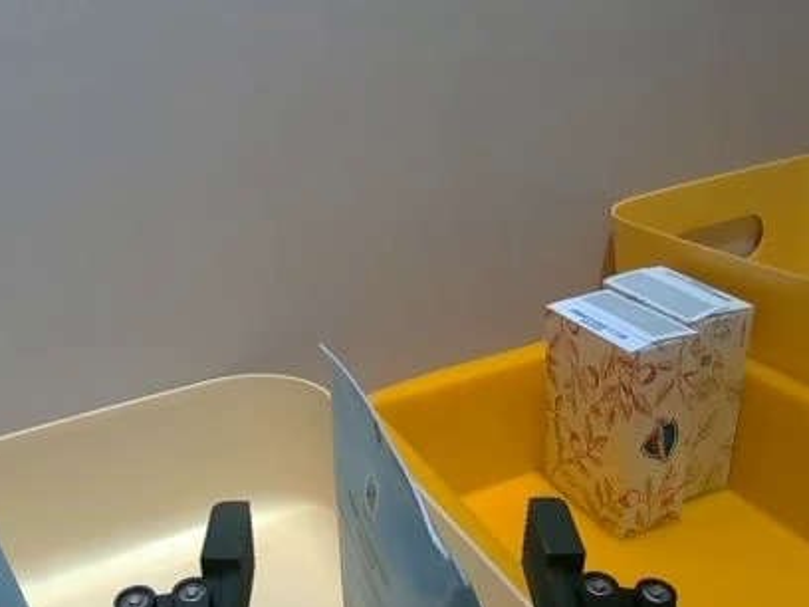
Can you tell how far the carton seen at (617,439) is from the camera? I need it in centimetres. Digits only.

33.9

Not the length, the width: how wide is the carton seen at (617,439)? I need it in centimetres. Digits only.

6.5

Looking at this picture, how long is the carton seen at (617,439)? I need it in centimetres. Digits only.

11.0

